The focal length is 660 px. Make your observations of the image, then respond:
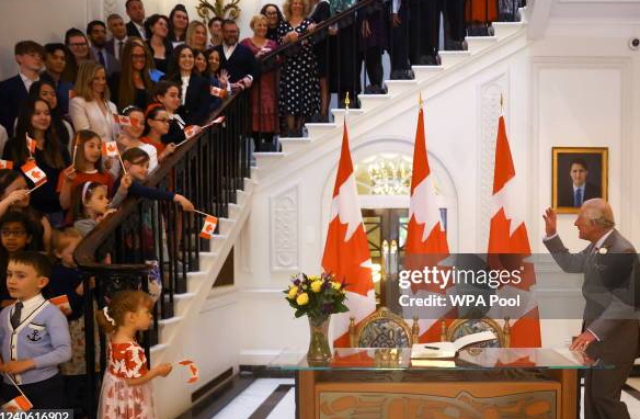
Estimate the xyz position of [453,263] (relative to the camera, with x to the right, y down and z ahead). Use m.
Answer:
(1.30, 0.53, 6.50)

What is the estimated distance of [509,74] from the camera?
6.67 m

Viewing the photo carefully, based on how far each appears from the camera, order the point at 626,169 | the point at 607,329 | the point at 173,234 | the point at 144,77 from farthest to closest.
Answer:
the point at 626,169, the point at 144,77, the point at 173,234, the point at 607,329

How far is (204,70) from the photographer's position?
614 centimetres

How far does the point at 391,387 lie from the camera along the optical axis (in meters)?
3.25

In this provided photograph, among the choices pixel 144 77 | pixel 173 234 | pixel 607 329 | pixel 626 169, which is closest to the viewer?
pixel 607 329

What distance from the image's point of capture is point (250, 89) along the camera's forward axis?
654 cm

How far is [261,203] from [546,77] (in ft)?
10.3

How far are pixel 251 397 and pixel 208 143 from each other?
2.27 m

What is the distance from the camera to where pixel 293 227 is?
6881 mm

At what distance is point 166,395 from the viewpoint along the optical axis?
4.64 metres

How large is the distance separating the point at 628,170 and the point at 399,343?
3.68 meters

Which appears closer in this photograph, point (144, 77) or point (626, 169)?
point (144, 77)

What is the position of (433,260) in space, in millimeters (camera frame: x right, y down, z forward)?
(953, 428, 5576)

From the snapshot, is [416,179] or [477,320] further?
[416,179]

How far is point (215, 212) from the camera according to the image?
569 cm

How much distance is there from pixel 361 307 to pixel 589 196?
2.75 meters

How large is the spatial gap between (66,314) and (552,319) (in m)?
4.81

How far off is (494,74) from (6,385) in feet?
17.2

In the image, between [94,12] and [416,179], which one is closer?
[416,179]

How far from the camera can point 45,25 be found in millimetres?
6535

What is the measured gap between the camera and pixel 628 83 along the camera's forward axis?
21.6 ft

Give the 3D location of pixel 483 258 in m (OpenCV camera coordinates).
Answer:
(1.63, 0.49, 6.61)
